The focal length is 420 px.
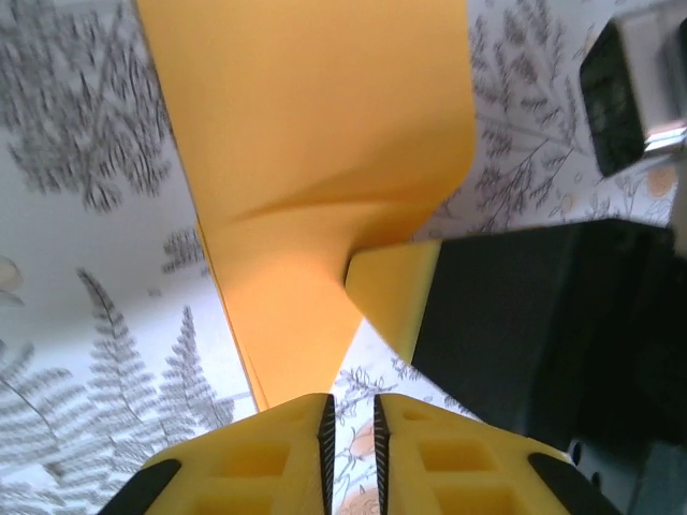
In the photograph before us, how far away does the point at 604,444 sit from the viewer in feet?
0.34

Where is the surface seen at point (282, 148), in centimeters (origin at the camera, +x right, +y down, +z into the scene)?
(-1.9, -3.2, 12.3)

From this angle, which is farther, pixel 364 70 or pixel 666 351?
pixel 364 70

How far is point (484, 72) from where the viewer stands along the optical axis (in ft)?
0.52

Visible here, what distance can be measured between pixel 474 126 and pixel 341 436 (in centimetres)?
13.1

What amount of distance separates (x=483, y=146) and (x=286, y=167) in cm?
8.5

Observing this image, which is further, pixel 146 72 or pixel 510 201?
pixel 510 201

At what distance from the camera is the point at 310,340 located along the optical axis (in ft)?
0.47

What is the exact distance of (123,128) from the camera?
10.1cm

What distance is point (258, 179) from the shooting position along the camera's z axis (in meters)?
0.12

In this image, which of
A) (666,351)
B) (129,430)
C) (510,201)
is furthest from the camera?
(510,201)

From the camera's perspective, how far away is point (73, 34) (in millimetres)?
92

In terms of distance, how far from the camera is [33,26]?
8.8 centimetres

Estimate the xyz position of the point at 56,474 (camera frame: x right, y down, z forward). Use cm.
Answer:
(-7.8, 5.8, 11.2)

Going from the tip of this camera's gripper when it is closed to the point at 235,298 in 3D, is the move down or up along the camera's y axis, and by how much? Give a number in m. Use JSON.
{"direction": "up", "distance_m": 0.022}

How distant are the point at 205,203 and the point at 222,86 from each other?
0.103 ft

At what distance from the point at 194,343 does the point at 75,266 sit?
0.125ft

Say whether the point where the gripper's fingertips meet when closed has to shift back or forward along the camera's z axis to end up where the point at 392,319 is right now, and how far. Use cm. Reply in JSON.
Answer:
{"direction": "forward", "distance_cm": 2.7}

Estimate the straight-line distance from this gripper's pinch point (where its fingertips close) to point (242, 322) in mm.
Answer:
52

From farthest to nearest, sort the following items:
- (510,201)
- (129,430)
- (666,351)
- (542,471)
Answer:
1. (510,201)
2. (129,430)
3. (666,351)
4. (542,471)

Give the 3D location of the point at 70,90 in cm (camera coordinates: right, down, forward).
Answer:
(-6.3, -3.8, 9.4)

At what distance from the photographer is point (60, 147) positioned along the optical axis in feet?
0.31

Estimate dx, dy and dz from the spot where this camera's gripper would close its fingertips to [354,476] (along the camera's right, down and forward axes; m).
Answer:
(0.001, 0.056, 0.078)

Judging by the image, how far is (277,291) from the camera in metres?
0.13

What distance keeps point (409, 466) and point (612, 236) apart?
8.0cm

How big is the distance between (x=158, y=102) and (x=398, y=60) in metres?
0.08

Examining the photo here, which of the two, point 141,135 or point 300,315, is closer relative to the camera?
point 141,135
